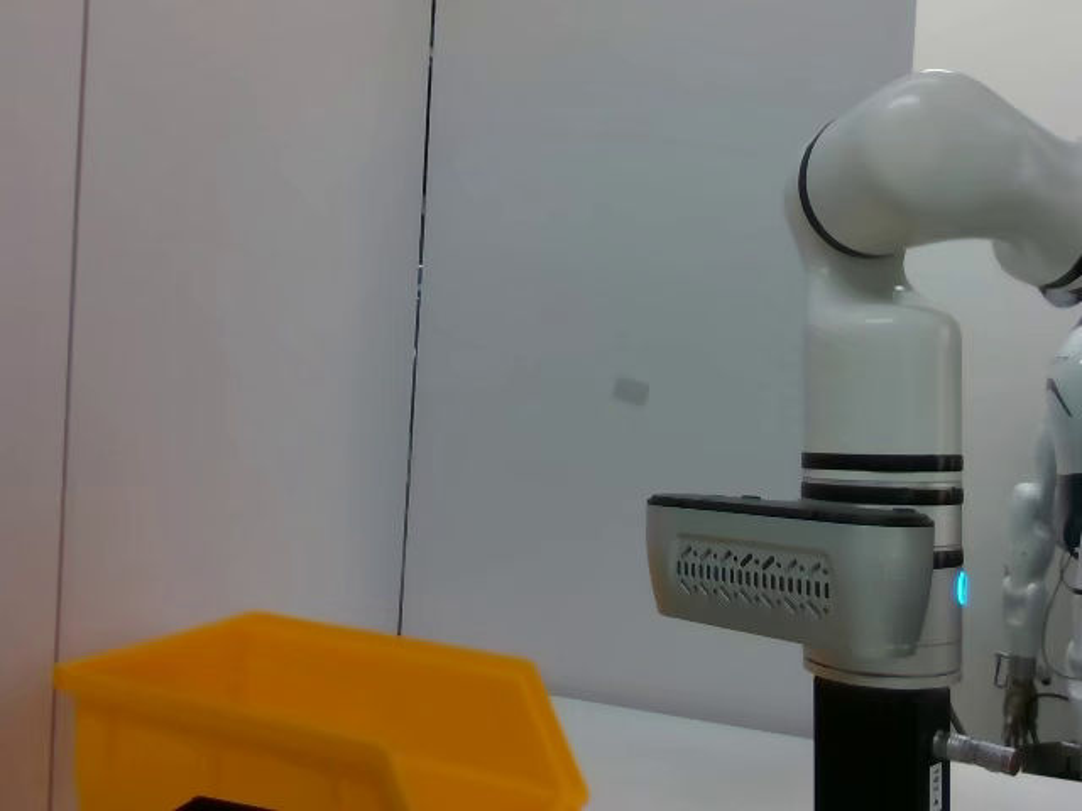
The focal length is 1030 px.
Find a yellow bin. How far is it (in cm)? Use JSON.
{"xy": [257, 691], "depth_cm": 58.3}
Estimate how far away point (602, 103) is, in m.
0.857
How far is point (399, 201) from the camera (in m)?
0.861
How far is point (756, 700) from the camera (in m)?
0.823
